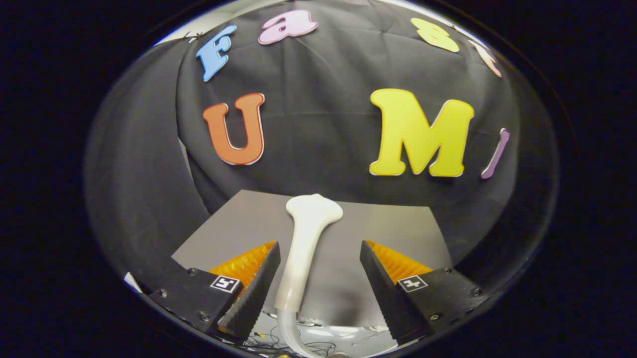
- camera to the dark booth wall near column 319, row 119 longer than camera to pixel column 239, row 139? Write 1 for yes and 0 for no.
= 0
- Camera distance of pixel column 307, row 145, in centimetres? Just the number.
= 49
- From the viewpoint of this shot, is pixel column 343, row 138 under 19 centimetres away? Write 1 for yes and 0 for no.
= 0
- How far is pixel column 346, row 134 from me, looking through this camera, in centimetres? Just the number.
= 45
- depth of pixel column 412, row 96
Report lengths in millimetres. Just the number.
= 345
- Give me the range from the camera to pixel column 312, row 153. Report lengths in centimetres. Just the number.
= 50
